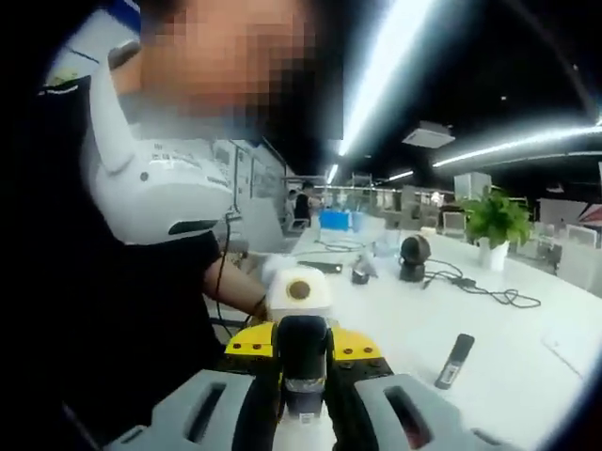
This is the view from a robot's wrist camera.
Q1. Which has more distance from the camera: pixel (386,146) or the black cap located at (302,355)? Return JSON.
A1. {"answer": "pixel (386,146)"}

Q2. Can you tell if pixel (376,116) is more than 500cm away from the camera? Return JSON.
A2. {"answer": false}

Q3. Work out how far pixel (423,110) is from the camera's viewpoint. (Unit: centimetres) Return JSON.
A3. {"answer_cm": 246.8}

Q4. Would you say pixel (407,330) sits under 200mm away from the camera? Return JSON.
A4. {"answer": false}

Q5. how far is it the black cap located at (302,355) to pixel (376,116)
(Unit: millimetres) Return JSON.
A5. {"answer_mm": 3895}

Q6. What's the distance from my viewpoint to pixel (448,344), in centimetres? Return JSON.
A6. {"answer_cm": 24.0}

